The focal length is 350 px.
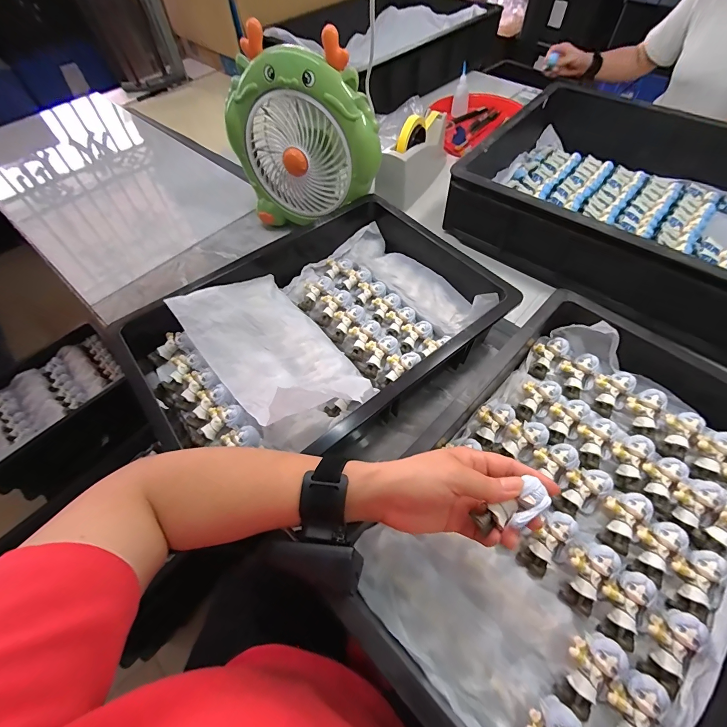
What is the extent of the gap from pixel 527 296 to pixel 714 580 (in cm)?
41.4

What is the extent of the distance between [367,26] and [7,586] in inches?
60.03

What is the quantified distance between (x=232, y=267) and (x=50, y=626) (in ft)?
1.392

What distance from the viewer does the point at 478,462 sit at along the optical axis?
0.280 meters

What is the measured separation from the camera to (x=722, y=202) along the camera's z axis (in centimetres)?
61.8

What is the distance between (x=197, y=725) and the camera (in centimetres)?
19.7

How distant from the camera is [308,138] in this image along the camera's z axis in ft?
1.751

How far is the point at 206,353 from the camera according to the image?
45.3 cm

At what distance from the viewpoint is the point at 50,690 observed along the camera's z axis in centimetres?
16.9

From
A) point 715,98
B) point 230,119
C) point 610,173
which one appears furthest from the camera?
point 715,98

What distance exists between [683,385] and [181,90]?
5.091 ft

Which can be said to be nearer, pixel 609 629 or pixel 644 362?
pixel 609 629

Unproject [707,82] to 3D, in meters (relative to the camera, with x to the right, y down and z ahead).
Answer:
(0.802, -0.657, 0.810)

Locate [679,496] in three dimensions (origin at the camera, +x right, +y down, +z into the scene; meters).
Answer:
(0.322, 0.136, 0.354)

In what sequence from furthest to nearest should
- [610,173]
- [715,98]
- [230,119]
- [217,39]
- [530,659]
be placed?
[217,39] → [715,98] → [610,173] → [230,119] → [530,659]

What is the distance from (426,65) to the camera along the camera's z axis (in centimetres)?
88.4

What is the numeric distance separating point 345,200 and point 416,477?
475 millimetres

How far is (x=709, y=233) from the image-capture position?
1.885 feet

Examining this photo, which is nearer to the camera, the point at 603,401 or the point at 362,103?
the point at 603,401

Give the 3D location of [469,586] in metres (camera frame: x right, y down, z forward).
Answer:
(0.101, 0.212, 0.331)

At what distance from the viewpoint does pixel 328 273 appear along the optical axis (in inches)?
22.44

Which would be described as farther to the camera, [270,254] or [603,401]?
[270,254]

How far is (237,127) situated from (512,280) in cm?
51.2
